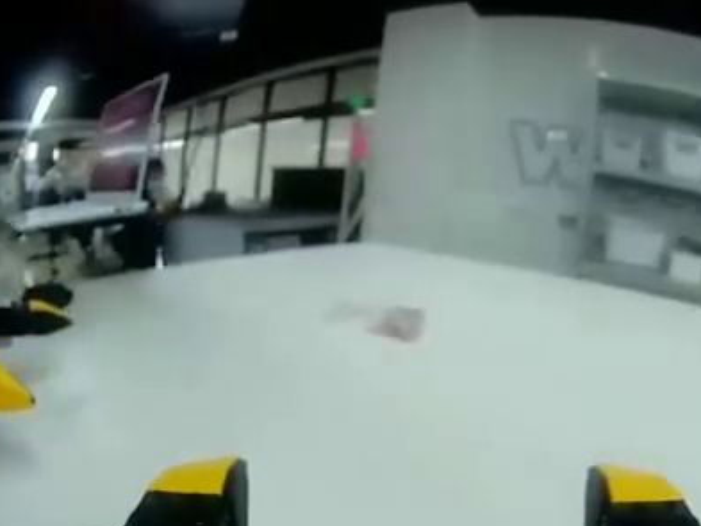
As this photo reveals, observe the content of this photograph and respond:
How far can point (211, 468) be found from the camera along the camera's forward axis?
0.089 m

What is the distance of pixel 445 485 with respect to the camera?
198mm

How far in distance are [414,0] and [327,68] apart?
1373 millimetres

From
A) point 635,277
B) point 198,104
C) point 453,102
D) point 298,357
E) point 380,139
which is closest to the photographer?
point 298,357

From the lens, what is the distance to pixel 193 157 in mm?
5178

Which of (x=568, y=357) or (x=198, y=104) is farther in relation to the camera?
(x=198, y=104)

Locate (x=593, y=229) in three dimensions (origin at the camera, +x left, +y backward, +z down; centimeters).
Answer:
(-150.0, -201.2, -24.2)

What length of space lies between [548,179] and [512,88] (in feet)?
2.425

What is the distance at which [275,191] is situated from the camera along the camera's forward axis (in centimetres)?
364.4

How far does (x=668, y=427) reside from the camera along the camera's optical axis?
0.226 metres

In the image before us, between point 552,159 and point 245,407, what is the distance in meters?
2.549

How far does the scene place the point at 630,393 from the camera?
0.297 metres

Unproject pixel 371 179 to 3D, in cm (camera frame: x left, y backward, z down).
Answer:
(-16.6, -306.9, -69.2)

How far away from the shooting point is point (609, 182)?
193.3 centimetres

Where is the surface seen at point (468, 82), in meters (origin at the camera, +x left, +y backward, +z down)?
(-0.845, -2.555, -1.395)

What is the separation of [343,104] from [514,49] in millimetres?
1931

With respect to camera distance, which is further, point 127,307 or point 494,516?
point 127,307

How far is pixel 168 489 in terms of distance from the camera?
79 millimetres

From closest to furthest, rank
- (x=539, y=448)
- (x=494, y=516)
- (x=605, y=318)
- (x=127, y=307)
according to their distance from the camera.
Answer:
(x=494, y=516) < (x=539, y=448) < (x=127, y=307) < (x=605, y=318)

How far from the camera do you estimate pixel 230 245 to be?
7.700 feet

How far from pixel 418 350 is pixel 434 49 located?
118.11 inches

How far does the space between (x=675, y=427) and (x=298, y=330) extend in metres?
0.433

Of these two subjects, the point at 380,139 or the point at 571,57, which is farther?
the point at 380,139
